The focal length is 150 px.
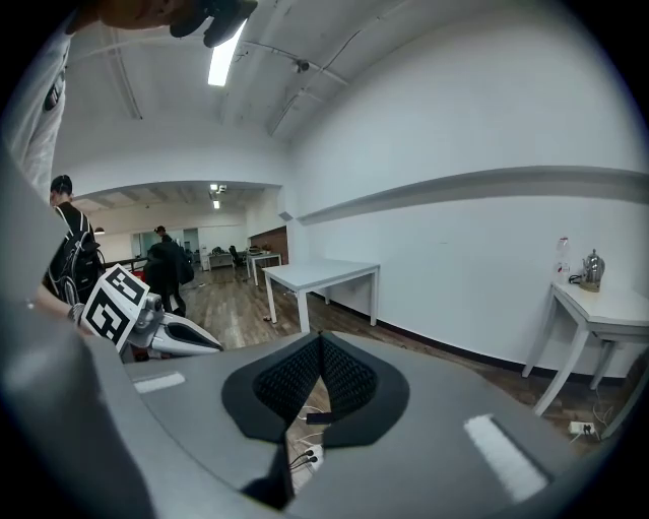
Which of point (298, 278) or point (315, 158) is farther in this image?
point (315, 158)

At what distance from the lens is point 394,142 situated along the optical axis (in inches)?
43.39

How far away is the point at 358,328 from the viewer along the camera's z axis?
5.703 ft

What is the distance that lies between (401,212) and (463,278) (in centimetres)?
80.4

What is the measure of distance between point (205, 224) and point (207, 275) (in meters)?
2.124

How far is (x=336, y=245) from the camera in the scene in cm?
219.8

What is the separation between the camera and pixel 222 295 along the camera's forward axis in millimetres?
3120

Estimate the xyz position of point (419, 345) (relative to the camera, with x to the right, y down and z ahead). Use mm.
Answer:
(947, 861, 1264)

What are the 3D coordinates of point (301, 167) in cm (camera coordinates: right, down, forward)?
(-40.6, -161.4, 240.3)

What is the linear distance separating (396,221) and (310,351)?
1.564 meters

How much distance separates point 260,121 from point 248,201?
4.218m

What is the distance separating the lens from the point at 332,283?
126.9cm

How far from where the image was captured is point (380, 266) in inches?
64.88

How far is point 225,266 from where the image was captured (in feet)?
19.716

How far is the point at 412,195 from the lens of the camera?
48.19 inches

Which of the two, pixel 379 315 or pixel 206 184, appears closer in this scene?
pixel 379 315

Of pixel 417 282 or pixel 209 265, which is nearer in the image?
pixel 417 282

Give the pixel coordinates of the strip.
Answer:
[316,453]
